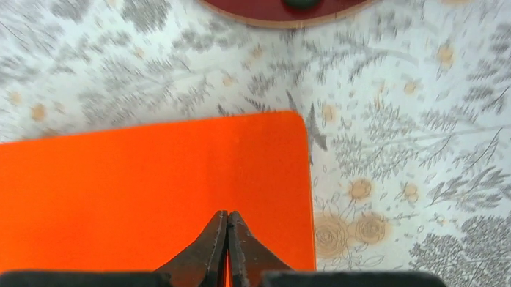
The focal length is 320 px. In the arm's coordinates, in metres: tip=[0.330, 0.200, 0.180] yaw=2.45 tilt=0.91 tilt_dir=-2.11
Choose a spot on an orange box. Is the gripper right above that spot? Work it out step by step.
Orange box: pixel (103, 199)
Going straight down, the gripper lands at: (255, 204)
Offset right in the picture: about -0.139 m
Offset up in the picture: about 0.003 m
Picture right, in the arm's axes = (cos(yaw), sin(yaw)) = (cos(2.45), sin(2.45)) = (-0.770, 0.638)
Picture up, in the arm's axes = (-sin(yaw), cos(yaw)) = (-0.638, -0.770)
Move = offset right * picture right + offset up * picture up = -0.139 * (-0.770, 0.638) + 0.003 * (-0.638, -0.770) = (0.105, -0.091) m
Goal = tip + move = (0.330, 0.200) + (0.105, -0.091) = (0.435, 0.109) m
Length of the move = sqrt(0.105^2 + (-0.091)^2) = 0.139 m
Lined up (within 0.02 m)? 0.139 >= 0.02, so no
